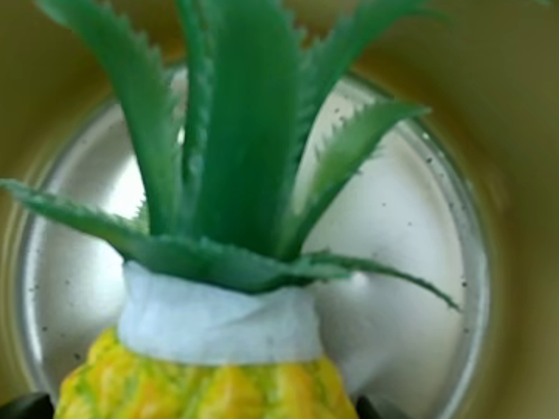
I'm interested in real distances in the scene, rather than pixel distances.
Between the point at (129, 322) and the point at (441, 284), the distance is 8.8 cm.
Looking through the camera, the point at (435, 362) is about 14.8 cm away.
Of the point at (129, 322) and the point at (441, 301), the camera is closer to the point at (129, 322).
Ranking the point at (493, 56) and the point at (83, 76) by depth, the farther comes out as the point at (83, 76).
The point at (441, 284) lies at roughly 15.1 cm from the camera.
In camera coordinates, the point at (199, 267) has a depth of 8.7 cm.
